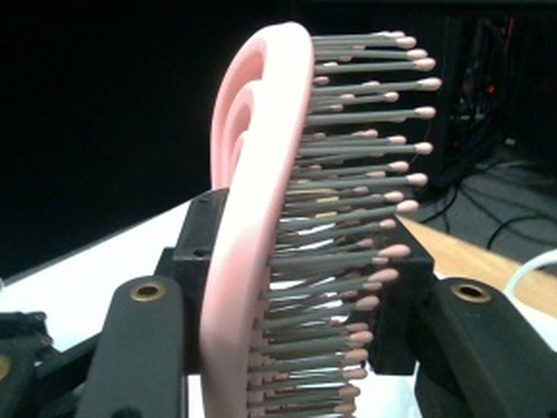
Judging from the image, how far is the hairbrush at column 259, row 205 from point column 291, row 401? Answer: 4.2 cm
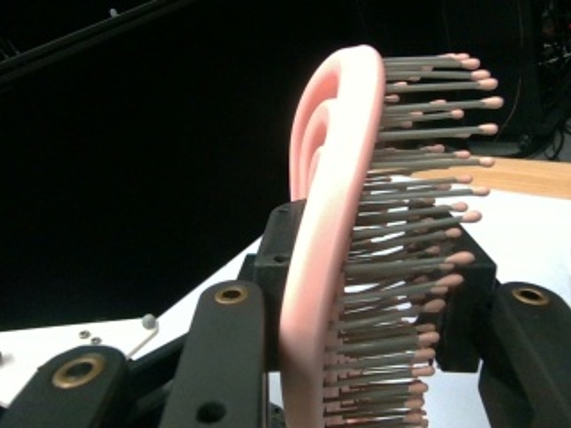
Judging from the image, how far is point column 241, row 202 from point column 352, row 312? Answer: 117.9 cm
